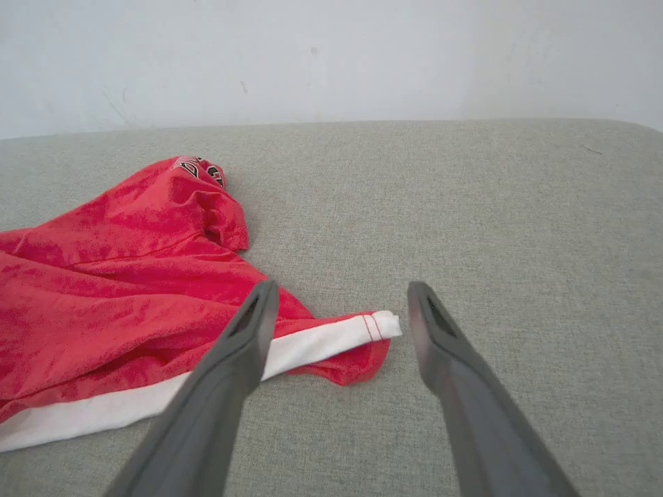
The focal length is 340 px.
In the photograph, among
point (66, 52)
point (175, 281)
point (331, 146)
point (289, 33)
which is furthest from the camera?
point (66, 52)

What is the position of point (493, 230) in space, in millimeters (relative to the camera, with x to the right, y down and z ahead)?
(127, -14, 263)

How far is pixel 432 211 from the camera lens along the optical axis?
0.925 ft

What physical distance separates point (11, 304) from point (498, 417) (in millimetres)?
298

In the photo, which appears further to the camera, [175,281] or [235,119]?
[235,119]

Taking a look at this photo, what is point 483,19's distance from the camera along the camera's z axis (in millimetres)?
418

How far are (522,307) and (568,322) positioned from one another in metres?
0.03

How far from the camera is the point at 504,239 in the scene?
255 millimetres

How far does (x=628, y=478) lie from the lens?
0.519 ft

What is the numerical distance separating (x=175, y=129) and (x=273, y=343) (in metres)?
0.39

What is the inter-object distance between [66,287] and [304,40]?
429mm

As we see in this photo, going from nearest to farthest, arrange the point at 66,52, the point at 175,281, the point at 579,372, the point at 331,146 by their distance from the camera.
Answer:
the point at 579,372 < the point at 175,281 < the point at 331,146 < the point at 66,52

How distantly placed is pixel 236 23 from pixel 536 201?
45.8cm

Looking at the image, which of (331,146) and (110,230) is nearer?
(110,230)

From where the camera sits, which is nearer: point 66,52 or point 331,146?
point 331,146

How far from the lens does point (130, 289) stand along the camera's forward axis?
0.23 meters

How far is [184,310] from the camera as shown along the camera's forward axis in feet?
0.70

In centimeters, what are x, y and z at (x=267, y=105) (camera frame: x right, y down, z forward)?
(-10.7, -23.8, 56.7)

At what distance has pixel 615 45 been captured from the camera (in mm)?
409

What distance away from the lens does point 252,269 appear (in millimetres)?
239

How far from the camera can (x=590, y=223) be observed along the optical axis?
0.26m

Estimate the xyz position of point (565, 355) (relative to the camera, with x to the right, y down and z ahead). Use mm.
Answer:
(140, 64, 197)

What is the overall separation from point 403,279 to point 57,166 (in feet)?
1.46
